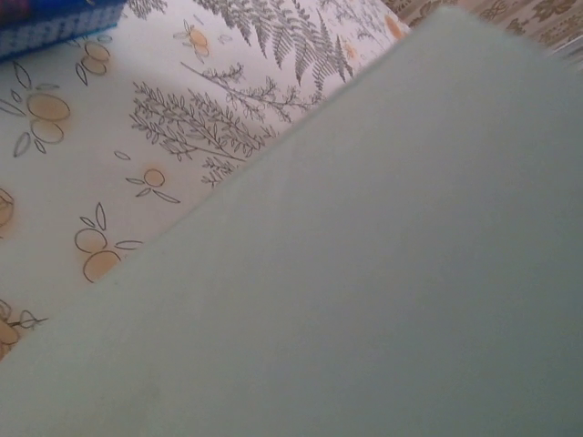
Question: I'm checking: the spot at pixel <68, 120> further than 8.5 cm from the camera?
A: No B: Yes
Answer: B: Yes

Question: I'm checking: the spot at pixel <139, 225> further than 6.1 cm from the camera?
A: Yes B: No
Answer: A: Yes

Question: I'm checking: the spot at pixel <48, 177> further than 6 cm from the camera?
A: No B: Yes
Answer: B: Yes

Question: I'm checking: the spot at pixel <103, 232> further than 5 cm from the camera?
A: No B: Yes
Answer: B: Yes

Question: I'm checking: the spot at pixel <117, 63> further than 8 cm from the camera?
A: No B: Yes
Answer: B: Yes

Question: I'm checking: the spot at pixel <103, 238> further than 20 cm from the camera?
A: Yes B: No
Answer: B: No

